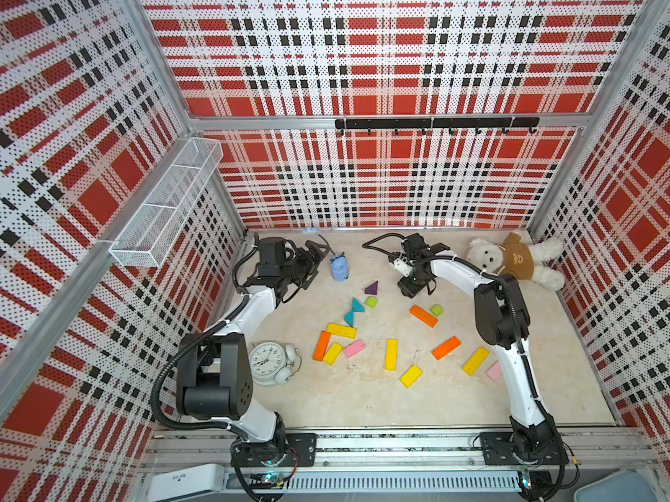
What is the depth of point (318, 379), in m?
0.864
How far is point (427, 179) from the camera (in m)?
1.117
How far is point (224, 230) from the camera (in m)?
1.163
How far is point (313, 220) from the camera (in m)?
1.263
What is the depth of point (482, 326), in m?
0.629
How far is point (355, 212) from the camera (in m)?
1.243
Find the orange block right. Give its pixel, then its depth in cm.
(441, 350), 90.8 cm
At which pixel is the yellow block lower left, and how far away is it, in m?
(335, 350), 0.909 m
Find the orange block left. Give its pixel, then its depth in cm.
(324, 339), 93.5 cm
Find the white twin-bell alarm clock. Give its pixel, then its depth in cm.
(272, 364), 84.7 cm
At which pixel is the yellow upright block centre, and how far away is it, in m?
(392, 364), 0.881 m
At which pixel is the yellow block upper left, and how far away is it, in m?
(347, 332), 0.942 m
